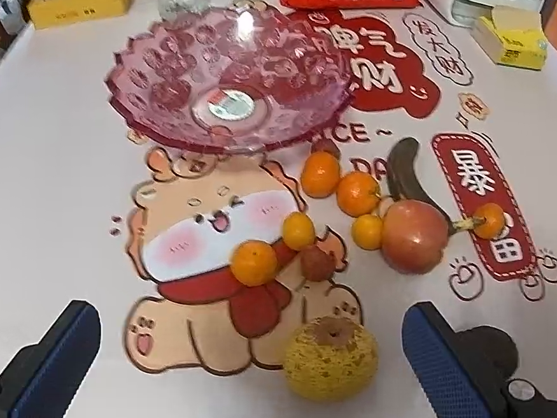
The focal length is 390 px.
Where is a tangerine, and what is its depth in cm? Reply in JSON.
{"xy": [356, 190], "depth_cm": 36.2}
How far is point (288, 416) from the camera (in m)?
0.277
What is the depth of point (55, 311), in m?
0.318
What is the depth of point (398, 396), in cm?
28.4
